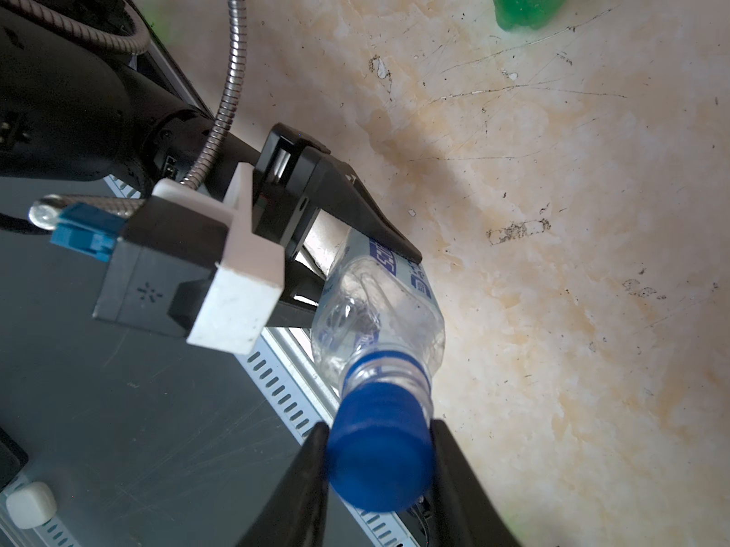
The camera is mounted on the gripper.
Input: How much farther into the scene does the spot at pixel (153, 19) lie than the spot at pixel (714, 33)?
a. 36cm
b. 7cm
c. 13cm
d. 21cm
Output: b.
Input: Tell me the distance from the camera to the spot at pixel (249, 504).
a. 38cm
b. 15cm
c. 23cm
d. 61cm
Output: a.
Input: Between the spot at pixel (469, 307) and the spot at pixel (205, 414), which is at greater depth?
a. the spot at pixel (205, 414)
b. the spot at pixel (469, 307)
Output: a.
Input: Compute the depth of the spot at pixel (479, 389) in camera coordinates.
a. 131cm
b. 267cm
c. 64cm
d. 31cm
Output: d.
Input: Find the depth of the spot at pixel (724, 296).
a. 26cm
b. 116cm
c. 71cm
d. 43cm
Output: a.
